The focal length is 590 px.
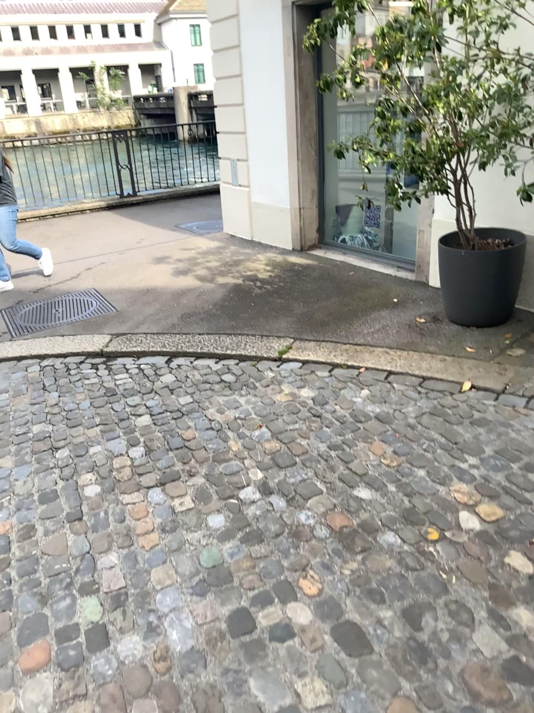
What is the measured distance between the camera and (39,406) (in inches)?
138

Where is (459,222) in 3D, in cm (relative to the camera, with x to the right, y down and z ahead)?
(119, -77, 365)

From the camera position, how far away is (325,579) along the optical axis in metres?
2.02

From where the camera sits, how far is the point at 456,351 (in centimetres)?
366

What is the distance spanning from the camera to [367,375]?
3543 millimetres

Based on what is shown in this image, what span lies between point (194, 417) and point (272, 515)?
1.01 meters

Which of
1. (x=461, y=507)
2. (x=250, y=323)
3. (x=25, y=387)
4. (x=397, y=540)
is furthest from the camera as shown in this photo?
(x=250, y=323)

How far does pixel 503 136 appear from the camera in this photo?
317 cm

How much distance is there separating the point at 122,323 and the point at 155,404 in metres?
1.49

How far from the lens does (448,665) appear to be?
1668 millimetres

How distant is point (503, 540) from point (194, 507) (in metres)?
1.21

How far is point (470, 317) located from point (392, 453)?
1.46 metres

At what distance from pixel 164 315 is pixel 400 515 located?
3.05 m

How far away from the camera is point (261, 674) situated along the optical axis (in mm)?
1687

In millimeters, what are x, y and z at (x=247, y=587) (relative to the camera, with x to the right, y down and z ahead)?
(-62, 814, 2020)

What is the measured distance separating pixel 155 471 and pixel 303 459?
696 mm

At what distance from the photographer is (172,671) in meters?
1.72

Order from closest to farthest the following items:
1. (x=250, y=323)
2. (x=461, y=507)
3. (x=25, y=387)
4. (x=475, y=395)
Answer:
(x=461, y=507)
(x=475, y=395)
(x=25, y=387)
(x=250, y=323)

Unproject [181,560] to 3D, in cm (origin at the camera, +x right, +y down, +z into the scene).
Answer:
(-31, 78, 219)

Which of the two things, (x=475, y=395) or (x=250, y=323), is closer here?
(x=475, y=395)

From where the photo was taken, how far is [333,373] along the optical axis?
3619 mm

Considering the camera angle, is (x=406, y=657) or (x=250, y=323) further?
(x=250, y=323)

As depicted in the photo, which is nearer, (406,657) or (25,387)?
(406,657)
